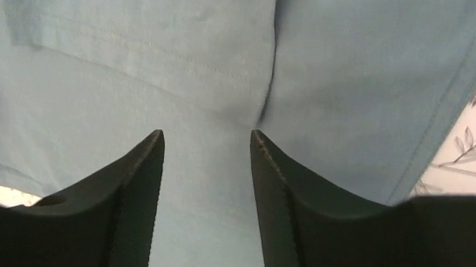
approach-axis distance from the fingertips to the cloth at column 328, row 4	0.048 m.
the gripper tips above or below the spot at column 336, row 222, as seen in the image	Above.
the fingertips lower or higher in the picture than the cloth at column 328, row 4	Lower.
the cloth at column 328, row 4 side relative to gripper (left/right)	Right.
